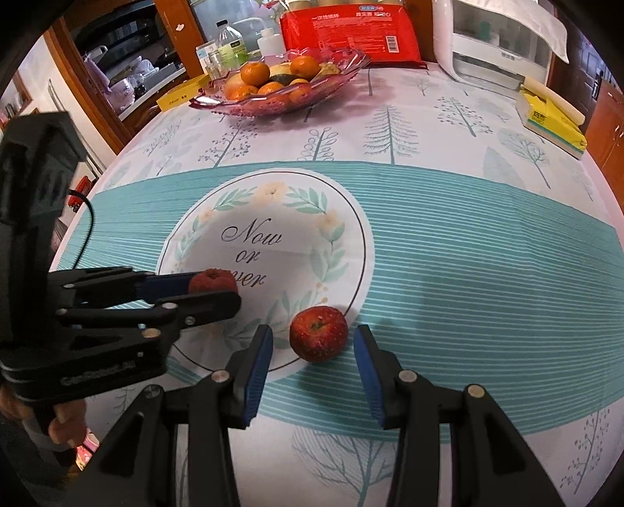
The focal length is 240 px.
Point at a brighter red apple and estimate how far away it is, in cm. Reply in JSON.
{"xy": [319, 330], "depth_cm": 12.5}
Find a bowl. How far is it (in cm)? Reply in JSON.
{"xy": [258, 108], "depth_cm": 22.9}
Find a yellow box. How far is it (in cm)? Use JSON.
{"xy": [189, 88], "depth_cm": 44.9}
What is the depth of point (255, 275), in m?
0.18
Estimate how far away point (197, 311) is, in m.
0.12
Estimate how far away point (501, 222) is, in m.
0.16
